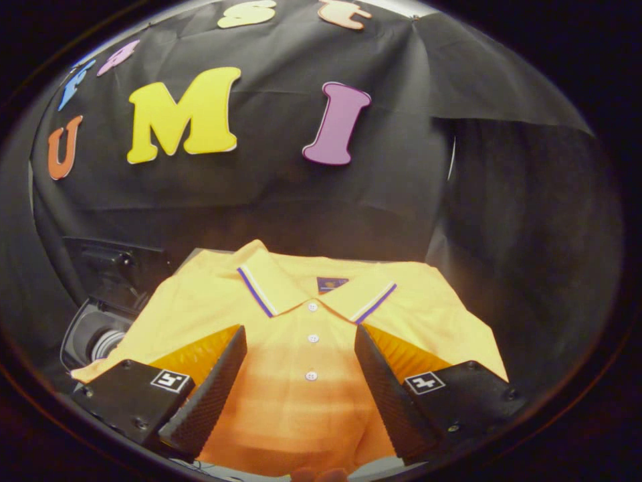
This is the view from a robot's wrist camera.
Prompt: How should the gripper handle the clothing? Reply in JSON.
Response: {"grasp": "pinch the fabric at an edge", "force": "gentle", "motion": "lift slowly and lay it down smoothly", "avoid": "pulling on the buttons"}

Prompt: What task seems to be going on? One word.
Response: Folding

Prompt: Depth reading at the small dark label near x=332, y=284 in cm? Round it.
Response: 23 cm.

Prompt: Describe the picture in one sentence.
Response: A two-fingered gripper is held over a yellow-orange polo shirt laid out flat, with colourful letters on black cloth behind it.

